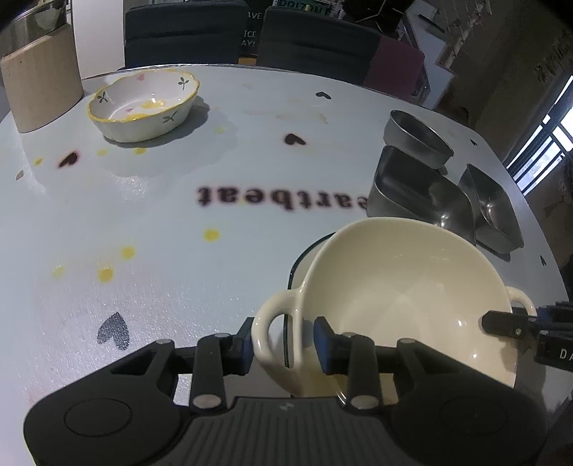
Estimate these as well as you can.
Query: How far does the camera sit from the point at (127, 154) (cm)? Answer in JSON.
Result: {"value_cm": 25}
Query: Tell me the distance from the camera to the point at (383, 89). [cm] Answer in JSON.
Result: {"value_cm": 151}
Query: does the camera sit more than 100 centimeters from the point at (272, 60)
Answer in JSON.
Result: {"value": false}
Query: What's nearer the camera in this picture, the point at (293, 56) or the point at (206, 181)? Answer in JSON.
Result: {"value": "point at (206, 181)"}
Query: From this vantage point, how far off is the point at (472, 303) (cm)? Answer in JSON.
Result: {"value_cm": 19}
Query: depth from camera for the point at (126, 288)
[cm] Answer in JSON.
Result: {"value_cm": 19}
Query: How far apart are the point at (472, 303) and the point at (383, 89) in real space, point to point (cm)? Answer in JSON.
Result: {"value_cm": 189}
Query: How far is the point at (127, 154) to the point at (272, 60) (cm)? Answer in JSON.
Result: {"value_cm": 64}
